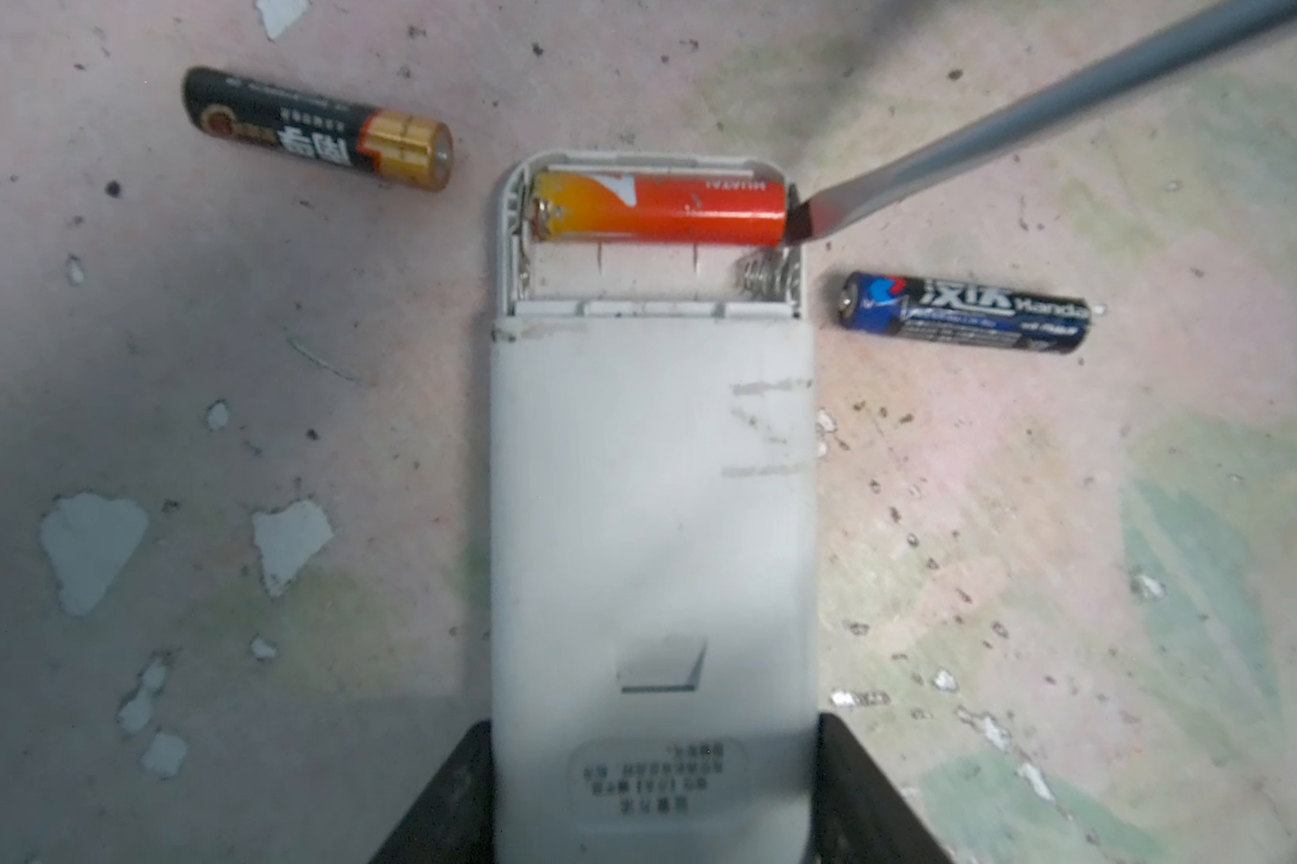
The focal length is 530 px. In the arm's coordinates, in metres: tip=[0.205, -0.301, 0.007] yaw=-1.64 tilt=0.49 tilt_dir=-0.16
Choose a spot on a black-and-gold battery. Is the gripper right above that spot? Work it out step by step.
Black-and-gold battery: at (317, 125)
Where the gripper would land: (645, 741)
Error right in the image ≈ -0.056 m
Error up in the image ≈ 0.100 m
Image right, in the arm's axes = (cos(yaw), sin(yaw)) = (cos(-1.64), sin(-1.64)) = (-0.069, -0.998)
Image up, in the arm's axes = (-sin(yaw), cos(yaw)) = (0.998, -0.069)
Move = error right × image right + error up × image up = -0.056 × (-0.069, -0.998) + 0.100 × (0.998, -0.069) = (0.104, 0.049) m
Target = tip + move = (0.205, -0.301) + (0.104, 0.049) = (0.309, -0.252) m
Length of the move = √(0.104² + 0.049²) = 0.115 m
Lined up (within 0.02 m)? 0.115 ≥ 0.02, so no
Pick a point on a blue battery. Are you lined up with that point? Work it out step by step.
Blue battery: at (969, 311)
Where the gripper would land: (645, 741)
Error right in the image ≈ 0.057 m
Error up in the image ≈ 0.070 m
Image right, in the arm's axes = (cos(yaw), sin(yaw)) = (cos(-1.64), sin(-1.64)) = (-0.069, -0.998)
Image up, in the arm's axes = (-sin(yaw), cos(yaw)) = (0.998, -0.069)
Move = error right × image right + error up × image up = 0.057 × (-0.069, -0.998) + 0.070 × (0.998, -0.069) = (0.066, -0.062) m
Target = tip + move = (0.205, -0.301) + (0.066, -0.062) = (0.271, -0.363) m
Length of the move = √(0.066² + (-0.062)²) = 0.091 m
Lined up (within 0.02 m)? 0.091 ≥ 0.02, so no
